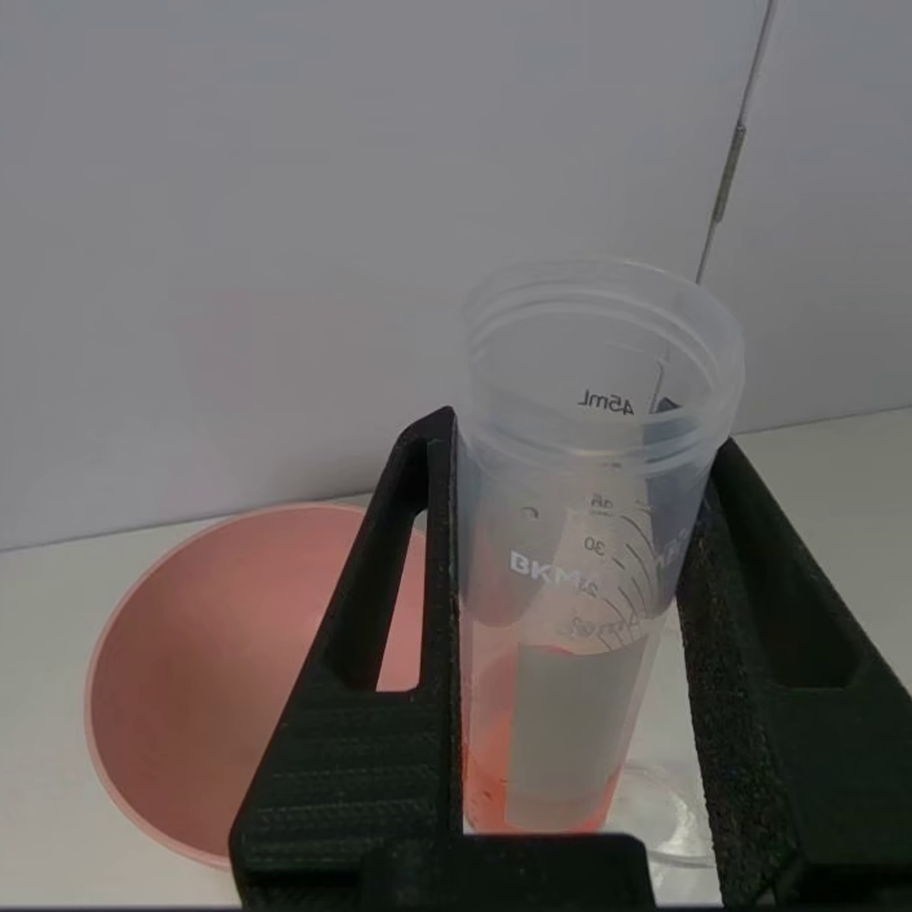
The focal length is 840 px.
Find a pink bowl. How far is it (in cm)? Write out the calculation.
Location: (197, 661)
Edges: (135, 823), (257, 512)
Size in the image = √((257 - 135)² + (823 - 512)²) = 334 px
Real size ≈ 13.0 cm
Distance = focal length × real size / size in the image = 840 × 13.0 / 334 = 32.7 cm
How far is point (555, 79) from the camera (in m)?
0.320
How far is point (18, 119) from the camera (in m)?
0.281
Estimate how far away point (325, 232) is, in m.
0.342
